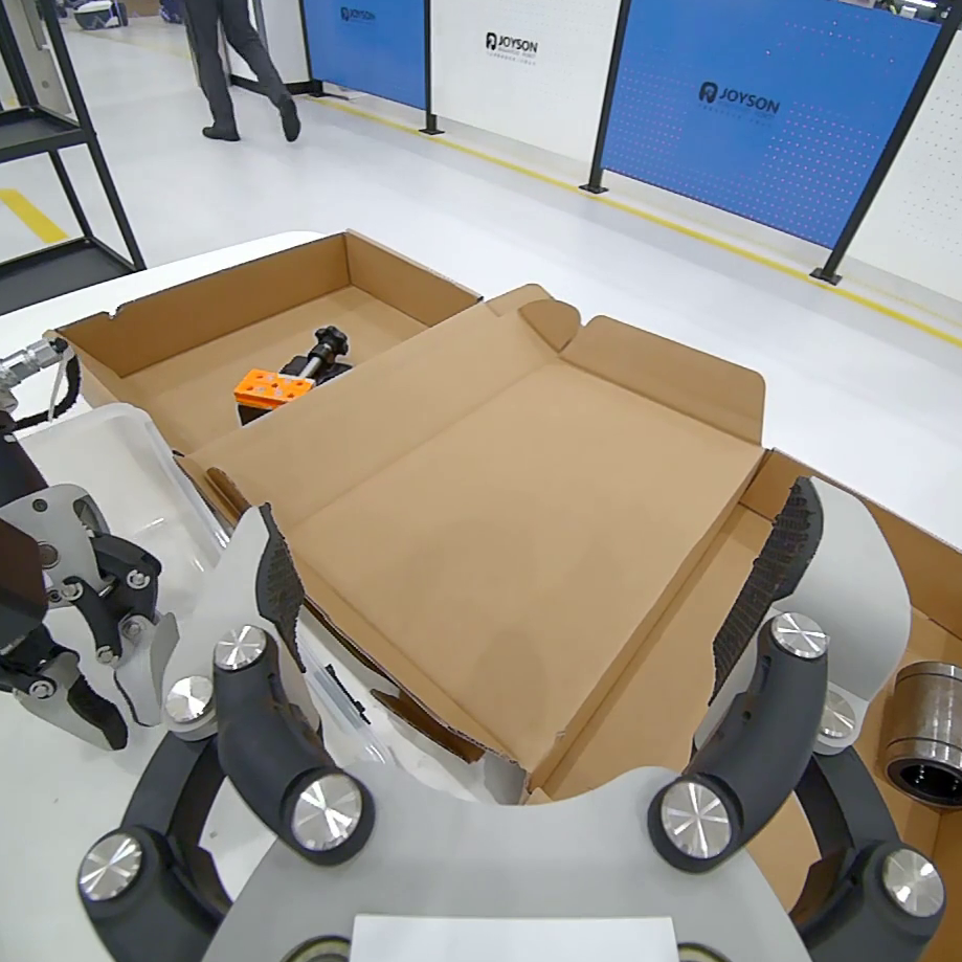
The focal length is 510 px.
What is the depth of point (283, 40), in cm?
357.4
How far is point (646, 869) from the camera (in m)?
0.06
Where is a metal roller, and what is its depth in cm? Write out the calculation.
Pixel: (933, 735)
Endpoints: (932, 807), (935, 661)
Span in the image = sqrt((935 - 932)^2 + (807 - 661)^2) = 146 px
Actual span: about 8.3 cm
Depth = focal length * actual span / span in the image = 510 * 8.3 / 146 = 29.0 cm
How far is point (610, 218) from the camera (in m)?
2.59
